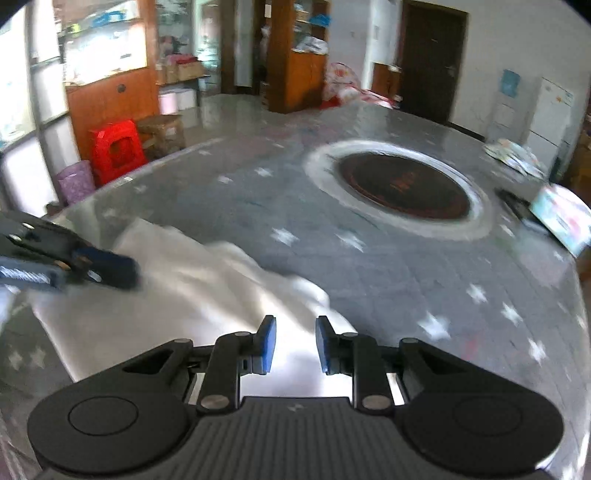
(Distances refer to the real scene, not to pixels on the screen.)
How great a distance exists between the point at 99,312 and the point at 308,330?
174mm

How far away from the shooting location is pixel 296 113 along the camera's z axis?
3.195 meters

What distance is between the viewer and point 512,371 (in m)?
0.169

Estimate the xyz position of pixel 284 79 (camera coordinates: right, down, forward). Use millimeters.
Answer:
(-132, -2158, 2866)

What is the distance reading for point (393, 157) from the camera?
48.7 centimetres

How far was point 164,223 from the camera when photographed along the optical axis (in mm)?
290

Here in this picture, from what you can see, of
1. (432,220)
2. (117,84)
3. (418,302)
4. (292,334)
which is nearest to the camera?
(292,334)

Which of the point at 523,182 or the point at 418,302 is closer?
the point at 418,302

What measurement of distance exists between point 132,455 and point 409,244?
301 mm

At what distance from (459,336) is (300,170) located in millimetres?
317

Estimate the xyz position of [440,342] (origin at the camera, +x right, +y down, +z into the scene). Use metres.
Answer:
(0.120, 0.072, 0.195)

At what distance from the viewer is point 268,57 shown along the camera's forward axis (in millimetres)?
2780

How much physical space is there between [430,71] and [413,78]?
0.315 m

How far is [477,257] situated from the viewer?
277 mm

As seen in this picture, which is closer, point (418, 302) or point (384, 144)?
point (418, 302)

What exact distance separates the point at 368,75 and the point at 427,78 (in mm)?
1086

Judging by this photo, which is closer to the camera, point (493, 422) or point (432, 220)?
point (493, 422)

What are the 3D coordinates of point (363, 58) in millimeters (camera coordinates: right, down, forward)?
(902, -2615, 2878)

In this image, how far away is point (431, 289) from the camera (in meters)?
0.239

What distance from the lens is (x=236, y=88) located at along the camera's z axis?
412.7 centimetres

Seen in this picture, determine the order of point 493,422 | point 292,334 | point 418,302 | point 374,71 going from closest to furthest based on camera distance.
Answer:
point 493,422
point 292,334
point 418,302
point 374,71

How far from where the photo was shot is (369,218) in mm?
319

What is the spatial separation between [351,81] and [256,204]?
12.091ft
